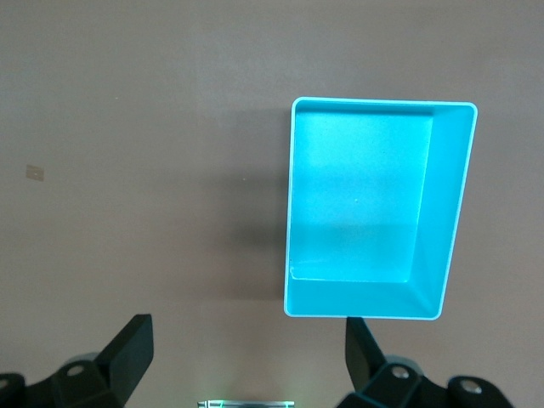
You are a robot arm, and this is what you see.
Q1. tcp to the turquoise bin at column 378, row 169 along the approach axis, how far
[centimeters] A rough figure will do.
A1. Still 39 centimeters.

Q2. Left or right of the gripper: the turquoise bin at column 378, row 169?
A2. Right, no doubt.

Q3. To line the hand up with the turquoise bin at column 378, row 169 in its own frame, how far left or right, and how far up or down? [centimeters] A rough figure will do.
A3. Go 19 centimeters right and 7 centimeters up.

